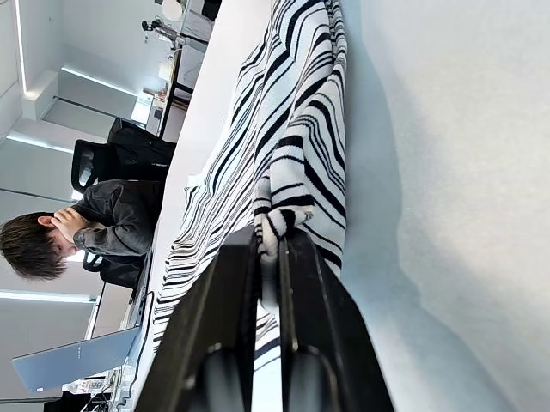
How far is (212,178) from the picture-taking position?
11.02 inches

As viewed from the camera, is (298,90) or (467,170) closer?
(467,170)

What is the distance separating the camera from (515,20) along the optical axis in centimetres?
6.9

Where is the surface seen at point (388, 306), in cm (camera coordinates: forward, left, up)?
(8.6, -3.6, -2.8)

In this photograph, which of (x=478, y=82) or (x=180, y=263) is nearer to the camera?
(x=478, y=82)

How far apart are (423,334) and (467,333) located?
0.038 ft

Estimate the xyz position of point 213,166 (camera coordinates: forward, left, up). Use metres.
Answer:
(0.281, 0.070, 0.058)

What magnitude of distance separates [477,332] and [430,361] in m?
0.015

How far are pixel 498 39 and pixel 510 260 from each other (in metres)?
0.063

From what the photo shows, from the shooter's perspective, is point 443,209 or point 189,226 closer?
point 443,209

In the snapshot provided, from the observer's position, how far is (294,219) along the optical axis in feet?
0.282

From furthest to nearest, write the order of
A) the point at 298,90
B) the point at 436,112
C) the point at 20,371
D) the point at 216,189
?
the point at 20,371 > the point at 216,189 > the point at 298,90 > the point at 436,112

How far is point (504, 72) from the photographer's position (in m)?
0.070

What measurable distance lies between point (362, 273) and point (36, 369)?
0.892m

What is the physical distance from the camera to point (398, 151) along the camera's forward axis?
0.096 metres

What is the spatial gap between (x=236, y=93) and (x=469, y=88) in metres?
0.226

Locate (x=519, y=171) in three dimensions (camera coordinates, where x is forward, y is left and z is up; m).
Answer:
(0.063, -0.059, 0.012)

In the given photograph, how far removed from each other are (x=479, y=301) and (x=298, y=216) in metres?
0.053

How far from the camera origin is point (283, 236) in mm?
81

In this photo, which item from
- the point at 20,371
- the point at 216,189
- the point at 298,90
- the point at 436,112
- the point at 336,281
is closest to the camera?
the point at 336,281

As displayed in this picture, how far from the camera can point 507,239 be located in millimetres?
62

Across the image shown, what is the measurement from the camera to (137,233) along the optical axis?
0.945 metres

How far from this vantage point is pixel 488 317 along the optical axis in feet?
0.205
